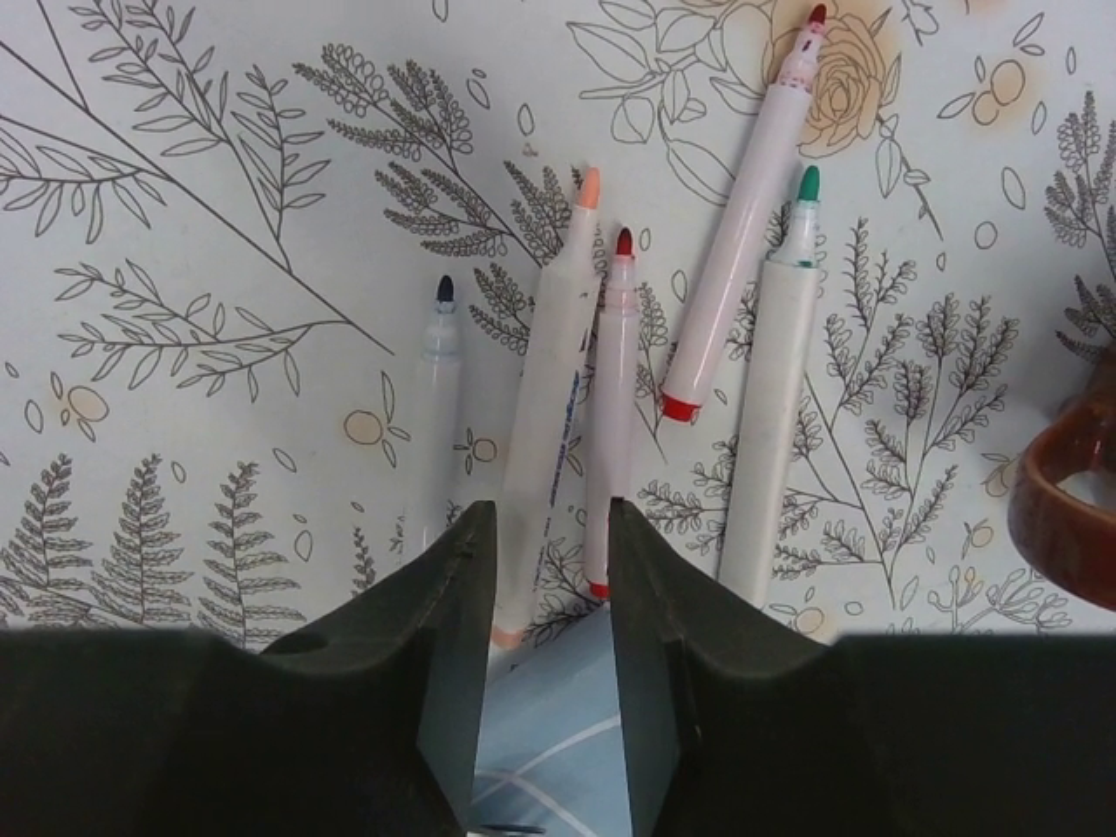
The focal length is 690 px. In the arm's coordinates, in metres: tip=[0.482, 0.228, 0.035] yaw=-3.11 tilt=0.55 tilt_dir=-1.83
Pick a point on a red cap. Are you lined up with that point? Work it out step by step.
Red cap: pixel (680, 410)
Spot straight below the gripper: (547, 500)
Offset right in the picture ≈ 0.031 m
Offset up in the picture ≈ 0.019 m
Picture right, in the arm's axes = (cos(yaw), sin(yaw)) = (cos(-3.11), sin(-3.11)) = (-1.000, -0.032)
Picture up, in the arm's axes = (-sin(yaw), cos(yaw)) = (0.032, -1.000)
Move = offset right * picture right + offset up * picture up = 0.031 * (-1.000, -0.032) + 0.019 * (0.032, -1.000) = (-0.030, -0.020) m
Goal = tip + move = (0.482, 0.228) + (-0.030, -0.020) = (0.452, 0.208) m
Length of the move = sqrt((-0.030)^2 + (-0.020)^2) = 0.036 m
Lined up (within 0.02 m)? 0.036 >= 0.02, so no
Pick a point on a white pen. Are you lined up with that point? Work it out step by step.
White pen: pixel (618, 321)
Spot straight below the gripper: (547, 500)
Offset right in the picture ≈ 0.017 m
Offset up in the picture ≈ 0.038 m
Picture right, in the arm's axes = (cos(yaw), sin(yaw)) = (cos(-3.11), sin(-3.11)) = (-1.000, -0.032)
Picture up, in the arm's axes = (-sin(yaw), cos(yaw)) = (0.032, -1.000)
Move = offset right * picture right + offset up * picture up = 0.017 * (-1.000, -0.032) + 0.038 * (0.032, -1.000) = (-0.016, -0.039) m
Goal = tip + move = (0.482, 0.228) + (-0.016, -0.039) = (0.466, 0.189) m
Length of the move = sqrt((-0.016)^2 + (-0.039)^2) = 0.042 m
Lined up (within 0.02 m)? 0.042 >= 0.02, so no
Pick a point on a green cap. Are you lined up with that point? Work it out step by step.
Green cap: pixel (811, 182)
Spot straight below the gripper: (547, 500)
Offset right in the picture ≈ 0.056 m
Offset up in the picture ≈ 0.067 m
Picture right, in the arm's axes = (cos(yaw), sin(yaw)) = (cos(-3.11), sin(-3.11)) = (-1.000, -0.032)
Picture up, in the arm's axes = (-sin(yaw), cos(yaw)) = (0.032, -1.000)
Move = offset right * picture right + offset up * picture up = 0.056 * (-1.000, -0.032) + 0.067 * (0.032, -1.000) = (-0.054, -0.069) m
Goal = tip + move = (0.482, 0.228) + (-0.054, -0.069) = (0.428, 0.159) m
Length of the move = sqrt((-0.054)^2 + (-0.069)^2) = 0.088 m
Lined up (within 0.02 m)? 0.088 >= 0.02, so no
